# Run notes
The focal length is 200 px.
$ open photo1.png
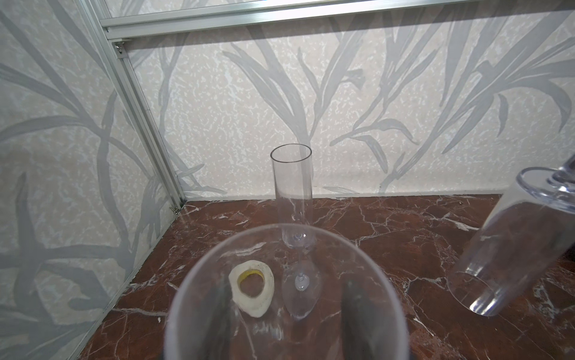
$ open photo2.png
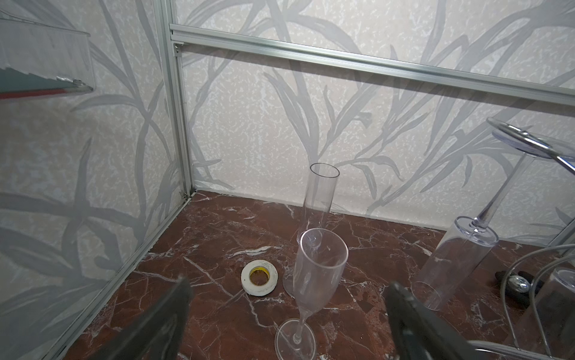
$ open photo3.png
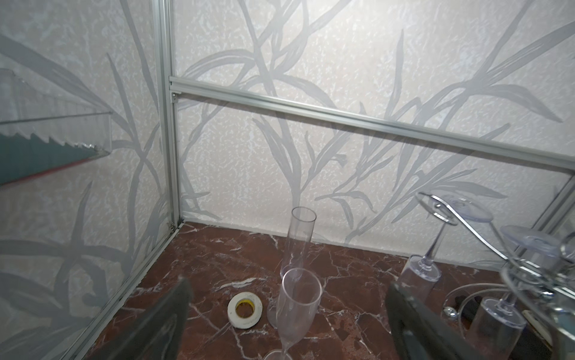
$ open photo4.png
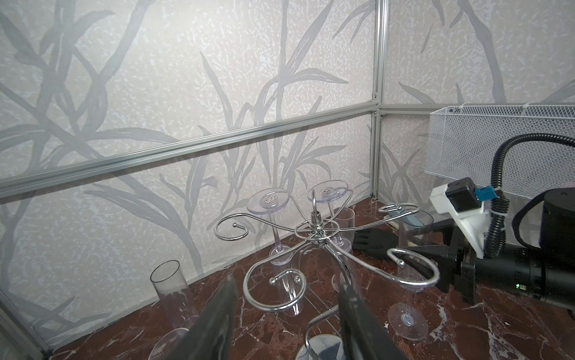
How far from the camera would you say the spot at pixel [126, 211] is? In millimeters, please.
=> ~531 mm.
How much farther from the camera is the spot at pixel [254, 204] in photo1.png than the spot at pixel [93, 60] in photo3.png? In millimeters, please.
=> 201 mm.
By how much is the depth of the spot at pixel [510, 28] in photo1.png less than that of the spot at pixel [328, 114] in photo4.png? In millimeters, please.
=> 362 mm.
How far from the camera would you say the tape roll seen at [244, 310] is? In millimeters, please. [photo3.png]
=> ~440 mm.
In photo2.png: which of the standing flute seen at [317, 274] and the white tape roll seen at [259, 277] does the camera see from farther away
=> The white tape roll.
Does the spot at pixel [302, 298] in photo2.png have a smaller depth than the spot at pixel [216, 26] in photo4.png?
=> Yes.
